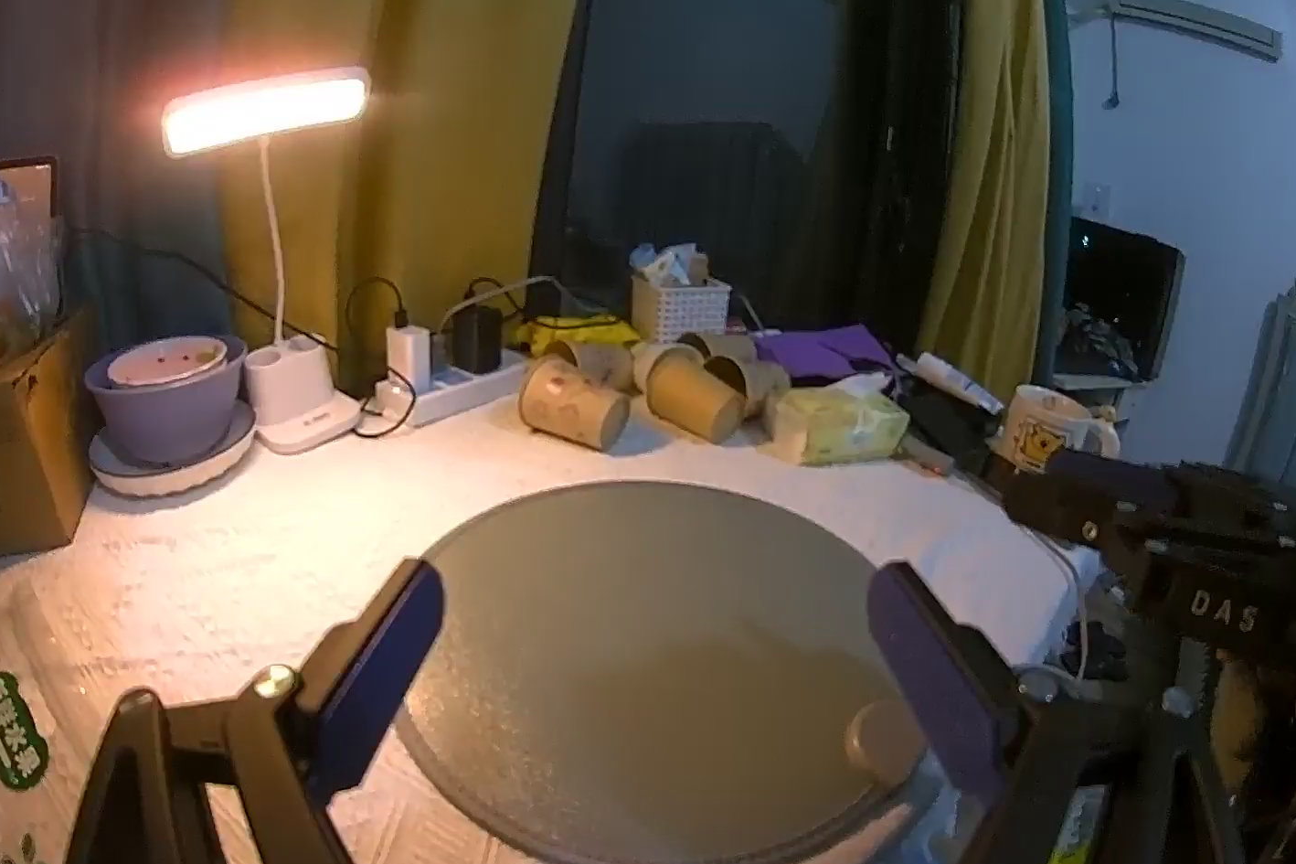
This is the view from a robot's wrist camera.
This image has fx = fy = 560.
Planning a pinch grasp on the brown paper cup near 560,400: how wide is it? Probably around 5.8 cm.
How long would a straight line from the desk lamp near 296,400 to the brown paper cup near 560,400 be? Around 26.0 cm.
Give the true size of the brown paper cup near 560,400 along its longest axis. Maybe 10.0 cm.
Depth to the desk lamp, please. Its depth is about 45.8 cm.
